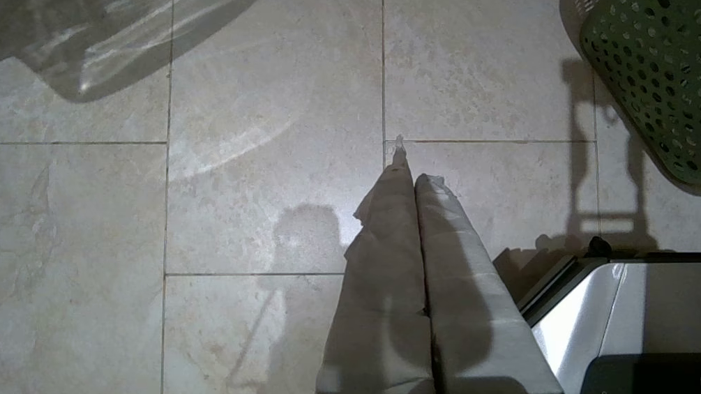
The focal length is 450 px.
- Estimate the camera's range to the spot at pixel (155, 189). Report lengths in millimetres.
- 707 millimetres
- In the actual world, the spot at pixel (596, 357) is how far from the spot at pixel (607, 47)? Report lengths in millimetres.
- 448 millimetres
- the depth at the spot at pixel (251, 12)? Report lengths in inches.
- 29 inches
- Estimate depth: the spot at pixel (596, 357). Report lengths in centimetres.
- 44 centimetres
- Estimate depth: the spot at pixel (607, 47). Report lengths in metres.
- 0.64 metres
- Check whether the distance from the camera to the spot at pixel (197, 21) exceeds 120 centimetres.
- No
